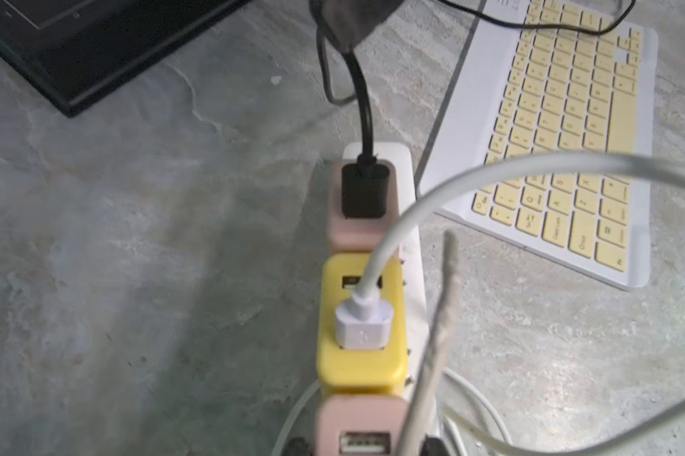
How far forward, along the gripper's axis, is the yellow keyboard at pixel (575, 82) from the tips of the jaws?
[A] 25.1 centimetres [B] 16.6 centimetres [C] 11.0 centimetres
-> A
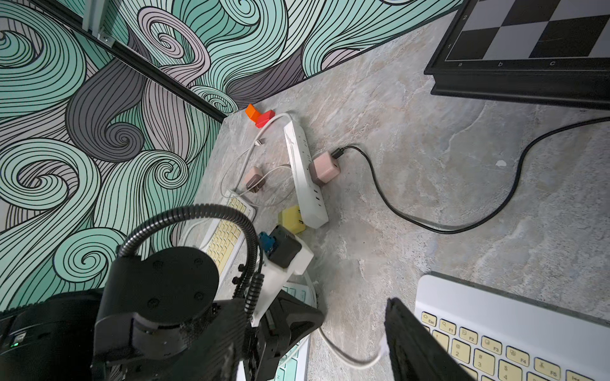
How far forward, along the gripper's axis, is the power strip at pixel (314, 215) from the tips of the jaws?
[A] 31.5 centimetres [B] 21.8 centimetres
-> B
